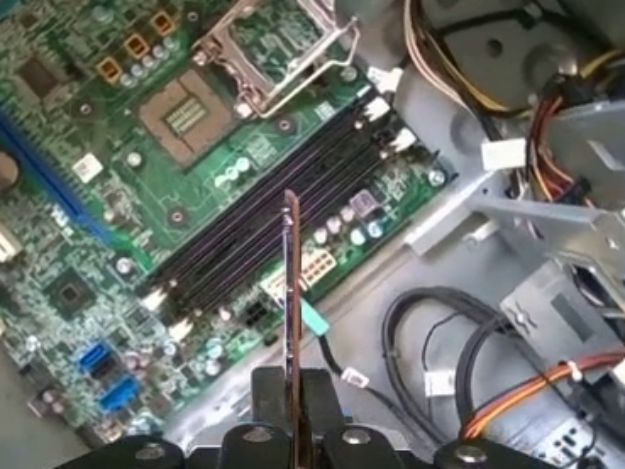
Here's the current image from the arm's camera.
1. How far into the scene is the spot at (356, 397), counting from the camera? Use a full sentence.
The spot at (356, 397) appears at a camera distance of 38.3 cm.
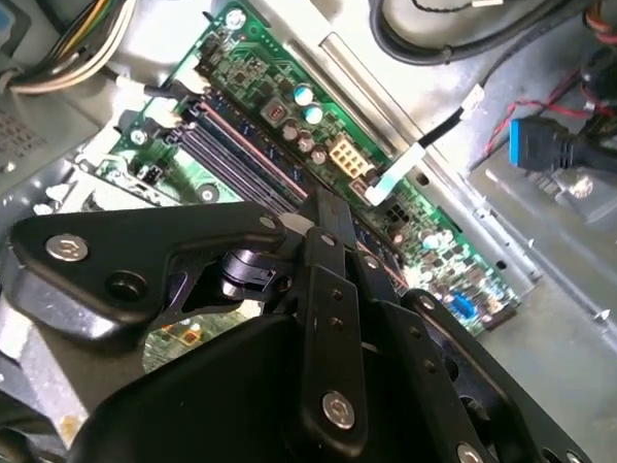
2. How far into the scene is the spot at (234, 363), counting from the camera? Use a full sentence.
The spot at (234, 363) appears at a camera distance of 7.2 cm.
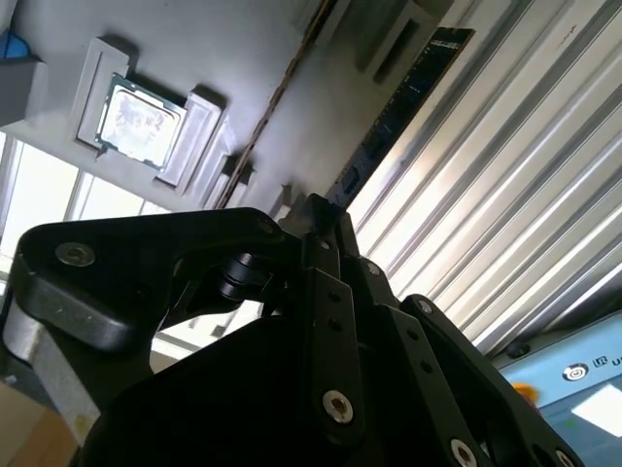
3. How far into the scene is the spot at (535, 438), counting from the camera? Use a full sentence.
The spot at (535, 438) appears at a camera distance of 7.7 cm.
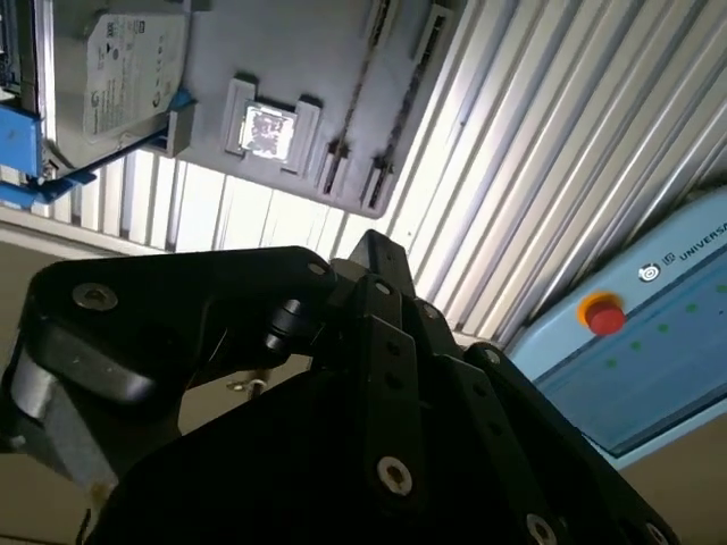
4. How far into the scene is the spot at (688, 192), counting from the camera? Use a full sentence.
The spot at (688, 192) appears at a camera distance of 36.6 cm.
